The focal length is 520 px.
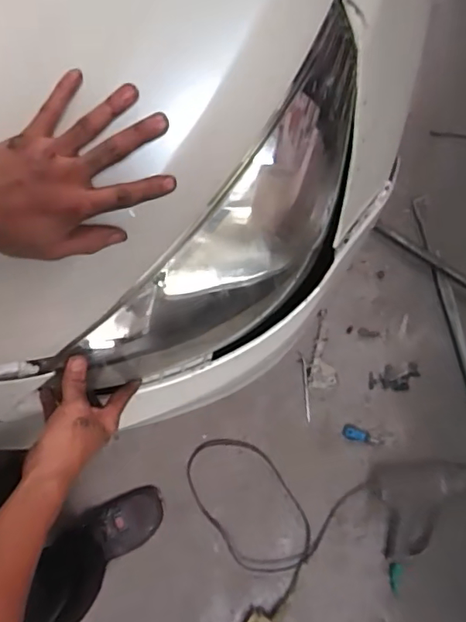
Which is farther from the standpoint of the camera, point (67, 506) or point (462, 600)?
point (462, 600)

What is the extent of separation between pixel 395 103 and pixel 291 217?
0.235 m

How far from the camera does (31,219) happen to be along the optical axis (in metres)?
0.420

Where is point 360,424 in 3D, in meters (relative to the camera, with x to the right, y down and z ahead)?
(0.302, 0.270, 1.244)

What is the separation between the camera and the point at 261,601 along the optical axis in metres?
1.159

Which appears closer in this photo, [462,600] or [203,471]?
[203,471]

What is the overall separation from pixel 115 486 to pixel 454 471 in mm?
781

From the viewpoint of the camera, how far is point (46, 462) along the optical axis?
1.600ft

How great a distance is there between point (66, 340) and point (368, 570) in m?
0.959

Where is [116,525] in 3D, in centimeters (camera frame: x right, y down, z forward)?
(-25.6, 47.0, 114.5)

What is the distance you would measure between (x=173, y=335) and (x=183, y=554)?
2.467ft

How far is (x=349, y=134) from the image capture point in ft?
1.763

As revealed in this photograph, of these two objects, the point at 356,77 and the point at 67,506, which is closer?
the point at 356,77

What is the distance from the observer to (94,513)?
3.845 feet

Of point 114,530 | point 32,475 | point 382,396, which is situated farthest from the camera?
point 382,396

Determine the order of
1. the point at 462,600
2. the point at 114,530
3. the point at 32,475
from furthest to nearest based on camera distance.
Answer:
the point at 462,600 → the point at 114,530 → the point at 32,475

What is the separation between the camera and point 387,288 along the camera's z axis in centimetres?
131.3

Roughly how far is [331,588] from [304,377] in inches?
18.22

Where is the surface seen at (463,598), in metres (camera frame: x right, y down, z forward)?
(0.604, 0.753, 1.389)

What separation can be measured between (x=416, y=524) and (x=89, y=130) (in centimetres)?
109.3

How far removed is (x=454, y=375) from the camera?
4.134ft

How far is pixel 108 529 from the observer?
3.735 ft

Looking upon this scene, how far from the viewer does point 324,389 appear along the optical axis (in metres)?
1.241
